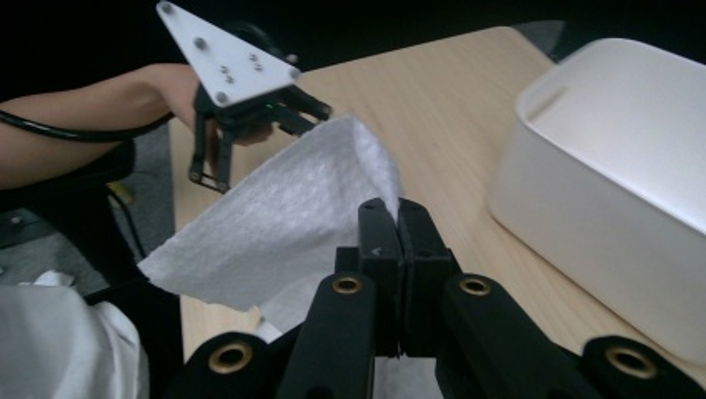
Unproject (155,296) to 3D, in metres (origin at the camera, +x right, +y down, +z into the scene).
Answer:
(-0.287, 0.142, 0.524)

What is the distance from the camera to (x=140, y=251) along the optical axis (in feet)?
2.65

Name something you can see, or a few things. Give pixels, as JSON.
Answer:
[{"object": "sheet", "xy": [283, 220]}]

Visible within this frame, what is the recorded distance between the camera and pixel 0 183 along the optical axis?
1.278 ft

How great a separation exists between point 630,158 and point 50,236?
61.67 inches

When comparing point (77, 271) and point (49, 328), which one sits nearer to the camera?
point (49, 328)

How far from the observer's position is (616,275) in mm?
308

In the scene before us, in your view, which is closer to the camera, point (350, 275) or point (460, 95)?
point (350, 275)

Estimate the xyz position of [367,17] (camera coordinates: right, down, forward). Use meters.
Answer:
(0.024, -0.307, 0.607)

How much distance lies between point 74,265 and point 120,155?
3.138 ft

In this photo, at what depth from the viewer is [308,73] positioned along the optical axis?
1.939 feet

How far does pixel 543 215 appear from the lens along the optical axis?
33.8 cm

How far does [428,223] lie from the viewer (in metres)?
0.09

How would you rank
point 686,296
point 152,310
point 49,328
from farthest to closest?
point 152,310 → point 49,328 → point 686,296

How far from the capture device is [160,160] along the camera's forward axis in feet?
4.55

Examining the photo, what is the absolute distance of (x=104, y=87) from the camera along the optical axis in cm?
34.9

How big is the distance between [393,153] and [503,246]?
180mm

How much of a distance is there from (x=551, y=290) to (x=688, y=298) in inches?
4.27
